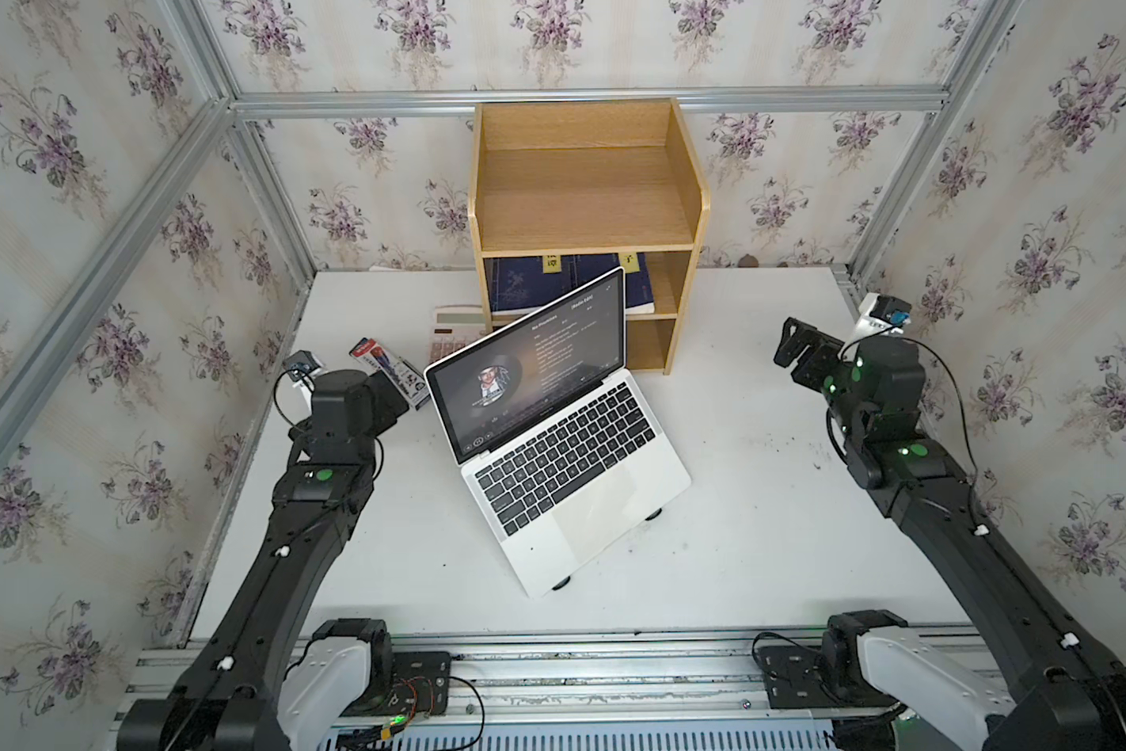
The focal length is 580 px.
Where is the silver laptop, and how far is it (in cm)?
(544, 417), 86.4 cm
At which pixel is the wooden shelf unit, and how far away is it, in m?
(623, 180), 0.915 m
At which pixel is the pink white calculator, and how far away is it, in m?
(452, 326), 1.098 m
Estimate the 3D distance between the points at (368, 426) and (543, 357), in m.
0.247
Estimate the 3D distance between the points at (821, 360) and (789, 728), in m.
0.459
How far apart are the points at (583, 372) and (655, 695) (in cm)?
43.1
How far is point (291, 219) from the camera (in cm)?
114.3
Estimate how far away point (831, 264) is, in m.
1.276
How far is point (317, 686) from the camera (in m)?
0.540
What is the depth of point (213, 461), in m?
0.942
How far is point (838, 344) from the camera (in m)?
0.709
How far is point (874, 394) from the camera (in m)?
0.600
